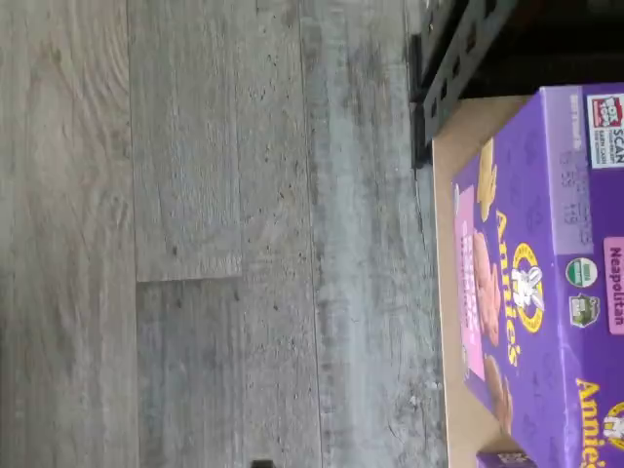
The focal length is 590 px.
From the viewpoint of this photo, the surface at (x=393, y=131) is 477 millimetres away.
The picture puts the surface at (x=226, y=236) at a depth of 473 millimetres.
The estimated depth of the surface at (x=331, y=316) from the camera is 466 millimetres.
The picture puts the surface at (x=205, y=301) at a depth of 470 millimetres.
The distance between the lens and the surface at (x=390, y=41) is 486 millimetres.
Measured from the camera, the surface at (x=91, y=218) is 478 millimetres away.
